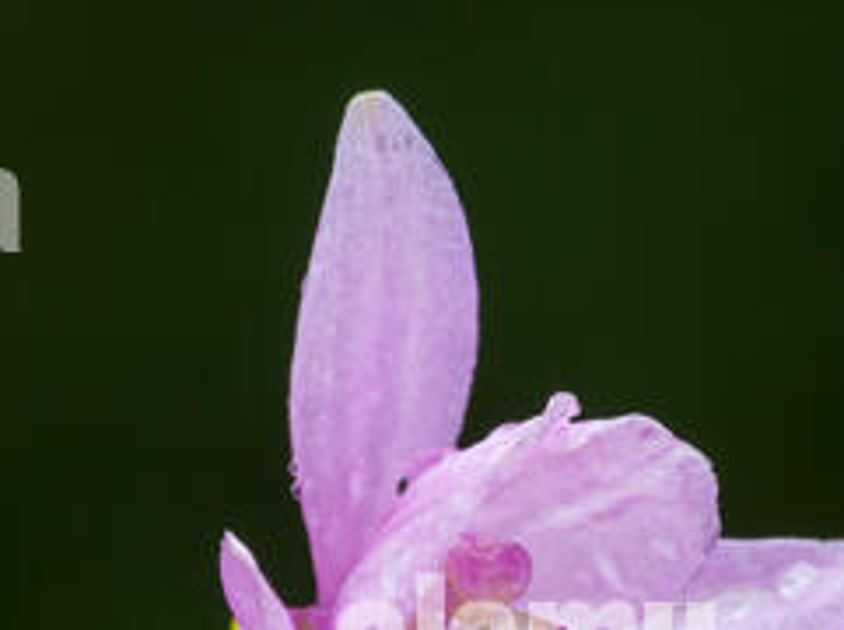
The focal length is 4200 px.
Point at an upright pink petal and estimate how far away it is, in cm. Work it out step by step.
Location: (379, 330)
Endpoints: (327, 603), (404, 113)
Size in pixels = √((404 - 327)² + (603 - 113)²) = 496 px
Actual size ≈ 2.0 cm
Depth = focal length · actual size / size in pixels = 4200 · 2.0 / 496 = 16.9 cm
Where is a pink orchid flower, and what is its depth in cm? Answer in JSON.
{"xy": [509, 516], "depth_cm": 16.7}
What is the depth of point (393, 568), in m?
0.16
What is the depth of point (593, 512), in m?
0.17
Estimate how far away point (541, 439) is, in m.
0.16
